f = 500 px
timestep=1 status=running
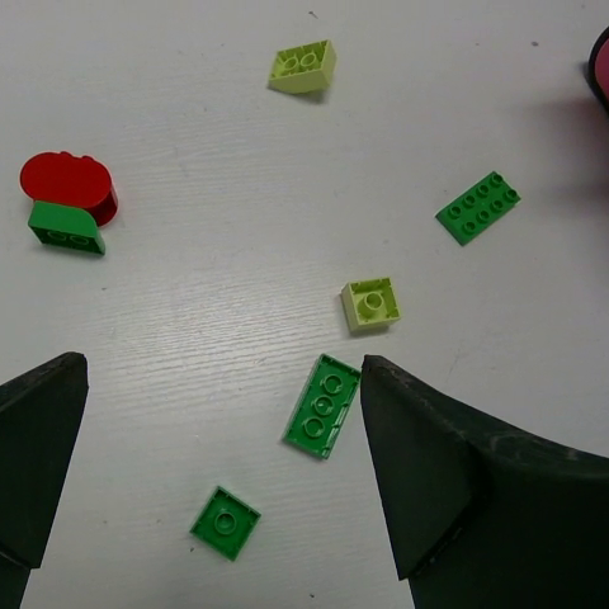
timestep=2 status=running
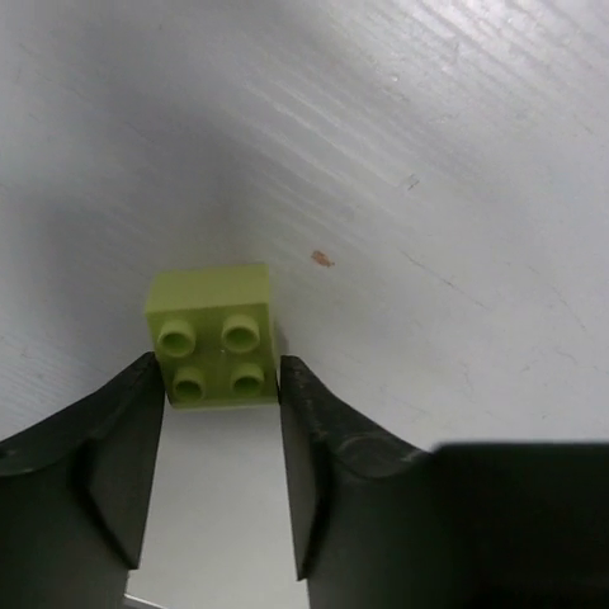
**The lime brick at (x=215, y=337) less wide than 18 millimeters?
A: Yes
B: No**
B

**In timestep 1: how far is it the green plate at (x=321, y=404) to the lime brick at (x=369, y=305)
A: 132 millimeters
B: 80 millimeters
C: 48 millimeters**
B

